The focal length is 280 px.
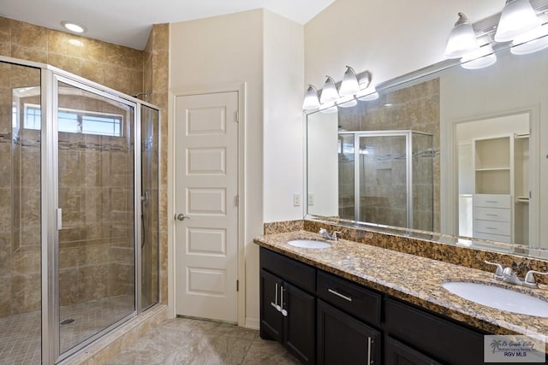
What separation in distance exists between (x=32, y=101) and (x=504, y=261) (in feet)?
9.82

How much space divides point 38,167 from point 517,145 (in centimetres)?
273

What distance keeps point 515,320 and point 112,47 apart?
364 cm

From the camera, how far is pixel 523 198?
4.14ft

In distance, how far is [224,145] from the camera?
7.91 feet

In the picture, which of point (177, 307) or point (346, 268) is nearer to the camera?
point (346, 268)

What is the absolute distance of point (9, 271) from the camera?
2.32 m

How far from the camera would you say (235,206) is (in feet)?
7.85

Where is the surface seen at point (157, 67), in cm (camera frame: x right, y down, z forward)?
(-106, -105, 254)

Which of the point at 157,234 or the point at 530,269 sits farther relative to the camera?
the point at 157,234

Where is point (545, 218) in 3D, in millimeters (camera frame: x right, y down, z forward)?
(1162, 154, 1200)

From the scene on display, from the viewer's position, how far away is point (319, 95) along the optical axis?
2361 mm

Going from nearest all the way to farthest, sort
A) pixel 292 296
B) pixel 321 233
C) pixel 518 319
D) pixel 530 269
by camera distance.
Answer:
pixel 518 319
pixel 530 269
pixel 292 296
pixel 321 233

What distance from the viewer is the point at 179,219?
2.50 meters

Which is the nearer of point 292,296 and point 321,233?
point 292,296

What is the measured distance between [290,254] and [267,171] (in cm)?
81

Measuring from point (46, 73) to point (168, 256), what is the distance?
162 centimetres

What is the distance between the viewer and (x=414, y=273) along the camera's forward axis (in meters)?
1.32

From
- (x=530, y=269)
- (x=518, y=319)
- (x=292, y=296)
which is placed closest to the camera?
(x=518, y=319)

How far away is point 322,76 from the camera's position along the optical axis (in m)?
2.36

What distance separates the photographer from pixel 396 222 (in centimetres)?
183

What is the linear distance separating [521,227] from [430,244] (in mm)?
420

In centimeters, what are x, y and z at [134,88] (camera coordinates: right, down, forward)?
(-148, -100, 298)
